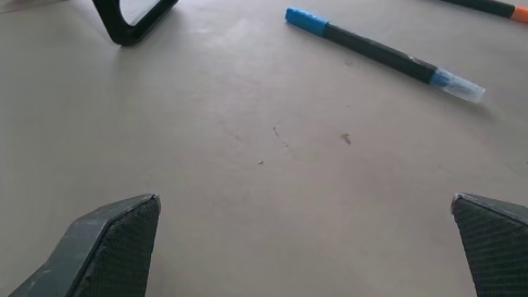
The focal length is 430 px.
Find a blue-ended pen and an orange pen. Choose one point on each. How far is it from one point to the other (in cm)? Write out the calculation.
Blue-ended pen: pixel (419, 70), depth ≈ 27.1 cm
Orange pen: pixel (520, 13), depth ≈ 34.1 cm
Offset across the image ≈ 12.6 cm
Depth offset = 34.1 - 27.1 = 7.0 cm
Straight-line distance = √(offset across the image² + depth offset²) = √(12.6² + 7.0²) = 14.4 cm
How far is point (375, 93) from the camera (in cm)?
26.4
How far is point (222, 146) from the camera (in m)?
0.22
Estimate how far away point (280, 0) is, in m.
0.33
